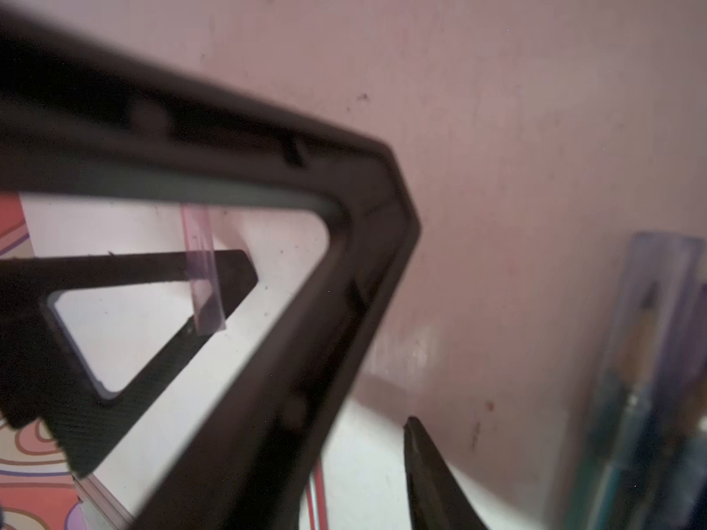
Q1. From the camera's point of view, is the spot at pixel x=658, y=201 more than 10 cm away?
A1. No

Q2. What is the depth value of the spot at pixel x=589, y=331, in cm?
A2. Approx. 6.8 cm

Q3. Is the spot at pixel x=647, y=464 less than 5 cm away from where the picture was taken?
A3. No

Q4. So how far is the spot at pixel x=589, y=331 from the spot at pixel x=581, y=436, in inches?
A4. Approx. 1.0 in

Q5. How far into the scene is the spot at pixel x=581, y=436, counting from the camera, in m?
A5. Approx. 0.073 m

